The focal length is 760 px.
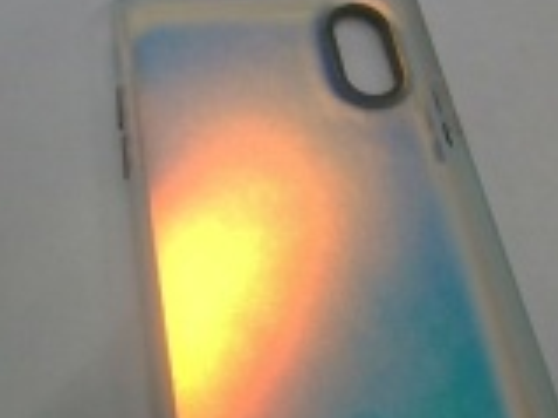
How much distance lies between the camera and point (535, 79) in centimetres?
20.2

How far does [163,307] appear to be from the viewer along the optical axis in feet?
0.495

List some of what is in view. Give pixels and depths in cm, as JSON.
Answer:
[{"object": "case", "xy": [349, 324], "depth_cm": 15.7}]

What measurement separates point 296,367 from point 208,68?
7.6 cm

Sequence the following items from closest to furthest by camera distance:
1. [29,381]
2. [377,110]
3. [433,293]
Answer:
1. [29,381]
2. [433,293]
3. [377,110]

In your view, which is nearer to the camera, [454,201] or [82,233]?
[82,233]

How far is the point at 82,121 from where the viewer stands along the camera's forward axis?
17.0 cm

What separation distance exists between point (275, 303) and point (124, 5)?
0.087 m

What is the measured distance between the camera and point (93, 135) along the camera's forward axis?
0.554ft

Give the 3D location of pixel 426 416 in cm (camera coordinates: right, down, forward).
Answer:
(2.8, 4.0, 15.0)

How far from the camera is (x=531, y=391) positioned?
0.515 feet

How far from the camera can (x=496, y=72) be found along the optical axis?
200 millimetres

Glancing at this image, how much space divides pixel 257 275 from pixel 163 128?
0.042 m

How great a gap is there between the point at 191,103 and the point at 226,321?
2.15 inches

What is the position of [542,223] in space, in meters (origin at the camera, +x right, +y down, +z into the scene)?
(0.058, 0.003, 0.178)

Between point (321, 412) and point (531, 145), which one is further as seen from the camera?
point (531, 145)

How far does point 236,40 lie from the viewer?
0.191 meters

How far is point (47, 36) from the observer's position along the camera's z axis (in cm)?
18.0
